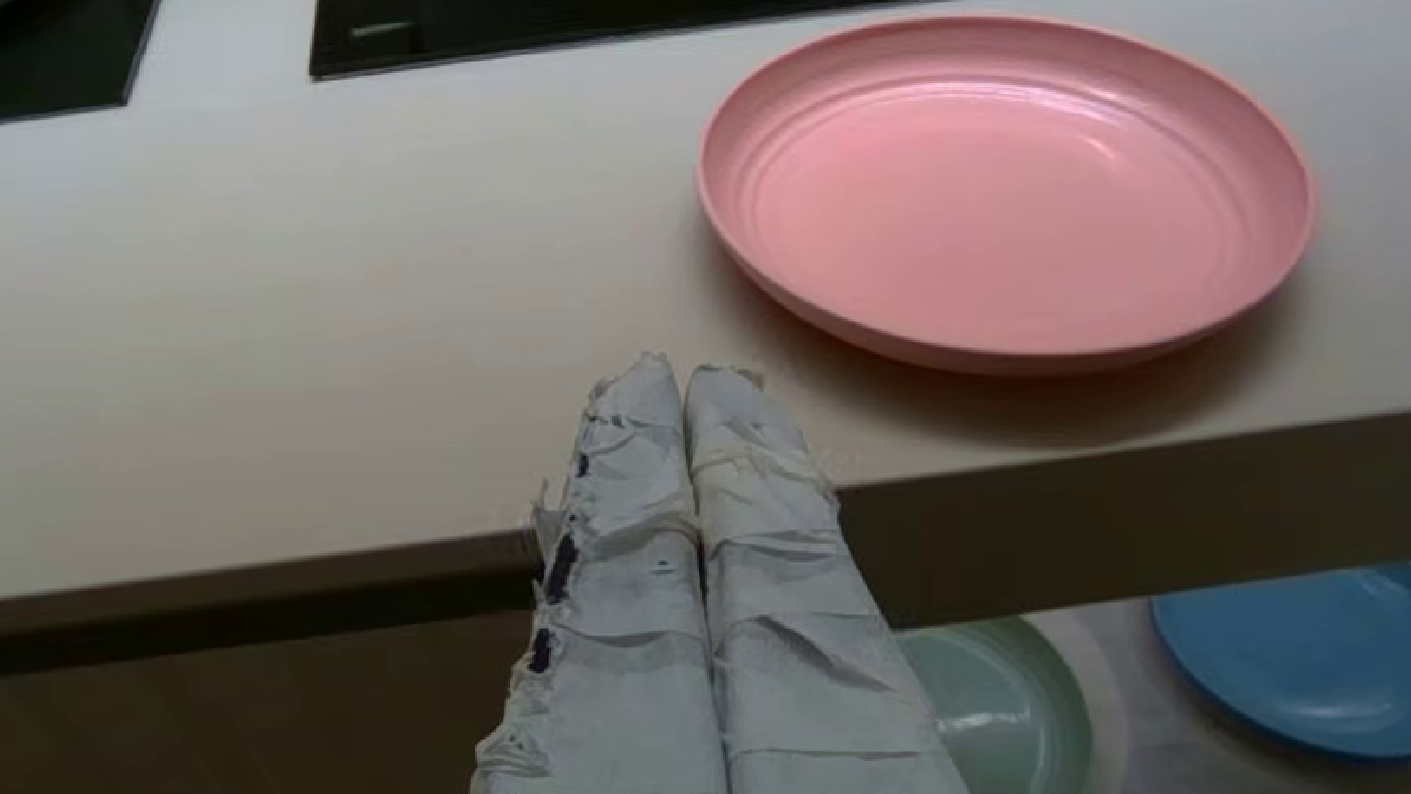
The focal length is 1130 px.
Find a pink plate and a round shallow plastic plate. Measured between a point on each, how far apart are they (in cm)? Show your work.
Pink plate: pixel (1006, 191), depth ~ 39.6 cm
Round shallow plastic plate: pixel (1006, 697), depth ~ 71.4 cm
Offset across the image ~ 26.9 cm
Depth offset = 71.4 - 39.6 = 31.8 cm
Straight-line distance = sqrt(offset across the image**2 + depth offset**2) = sqrt(26.9**2 + 31.8**2) = 41.7 cm
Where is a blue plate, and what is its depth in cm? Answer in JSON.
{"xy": [1337, 654], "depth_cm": 71.5}
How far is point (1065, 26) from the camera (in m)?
0.429
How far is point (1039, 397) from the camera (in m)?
0.336
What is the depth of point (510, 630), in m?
0.350
